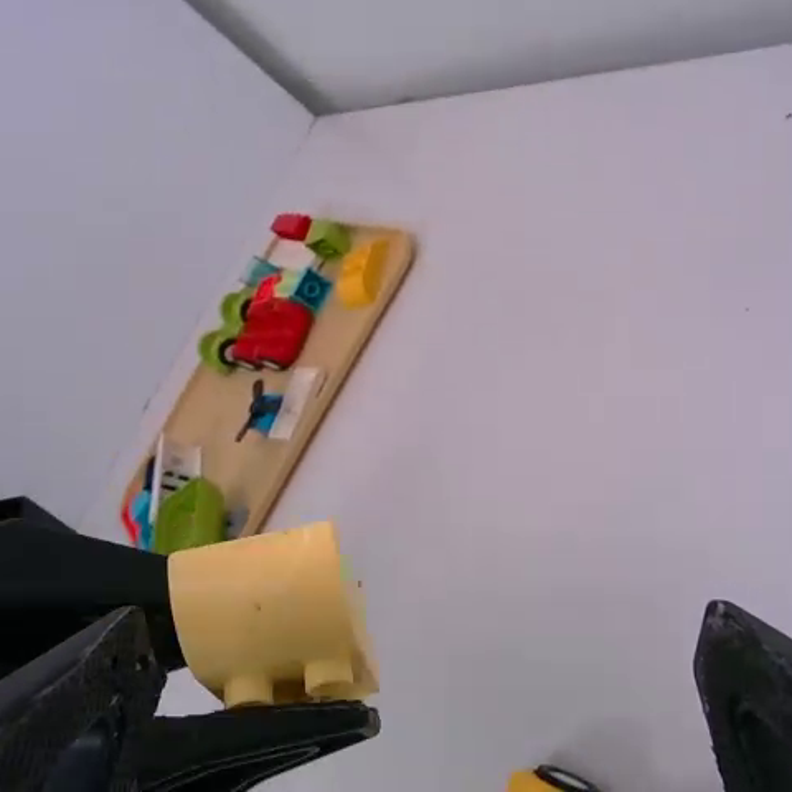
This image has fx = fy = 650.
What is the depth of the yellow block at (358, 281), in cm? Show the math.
Real size ≈ 5.6 cm
Edge pixels: (353, 308), (366, 244)
Apparent size = √((366 - 353)² + (308 - 244)²) = 65 px
Distance = focal length · real size / apparent size = 650 · 5.6 / 65 = 56.0 cm
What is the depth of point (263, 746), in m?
0.127
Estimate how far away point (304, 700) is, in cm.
13.2
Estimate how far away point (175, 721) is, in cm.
12.4
